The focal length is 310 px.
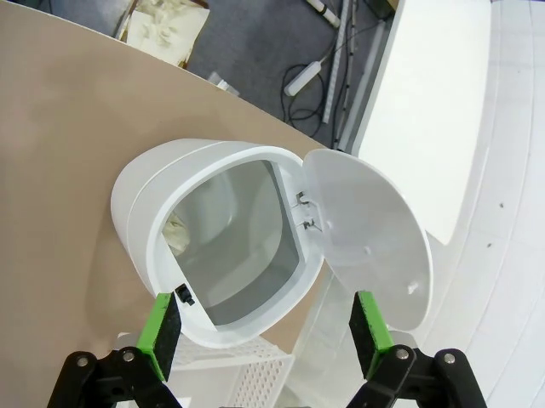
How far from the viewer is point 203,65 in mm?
1149

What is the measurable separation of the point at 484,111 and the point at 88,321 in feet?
5.19

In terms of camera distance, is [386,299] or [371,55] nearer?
[386,299]

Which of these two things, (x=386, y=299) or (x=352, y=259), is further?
(x=352, y=259)

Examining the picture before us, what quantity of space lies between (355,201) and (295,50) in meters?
1.48

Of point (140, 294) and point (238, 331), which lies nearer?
point (238, 331)

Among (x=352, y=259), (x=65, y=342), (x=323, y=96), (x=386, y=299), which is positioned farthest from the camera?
(x=323, y=96)

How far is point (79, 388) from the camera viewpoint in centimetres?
6.7

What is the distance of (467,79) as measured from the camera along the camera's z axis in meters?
0.71

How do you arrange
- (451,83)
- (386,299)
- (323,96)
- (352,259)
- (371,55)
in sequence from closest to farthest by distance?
(386,299) < (352,259) < (451,83) < (323,96) < (371,55)

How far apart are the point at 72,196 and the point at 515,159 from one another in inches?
56.73

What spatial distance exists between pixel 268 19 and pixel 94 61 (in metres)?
1.31

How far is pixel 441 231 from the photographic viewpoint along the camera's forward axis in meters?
0.77

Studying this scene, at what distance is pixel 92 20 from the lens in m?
0.84

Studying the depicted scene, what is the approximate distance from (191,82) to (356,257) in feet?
0.72

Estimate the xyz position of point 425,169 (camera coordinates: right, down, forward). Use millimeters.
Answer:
(334, -96, 622)

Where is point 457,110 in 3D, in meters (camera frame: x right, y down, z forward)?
(0.491, -0.276, 0.693)

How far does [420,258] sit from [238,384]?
0.37m

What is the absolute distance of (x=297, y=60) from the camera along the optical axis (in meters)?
1.42

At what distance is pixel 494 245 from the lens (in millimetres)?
1017

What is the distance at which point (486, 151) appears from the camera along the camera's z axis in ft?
3.68

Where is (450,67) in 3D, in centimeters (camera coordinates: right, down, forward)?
(44.3, -36.5, 62.5)

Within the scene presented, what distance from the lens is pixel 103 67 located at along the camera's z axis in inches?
8.64
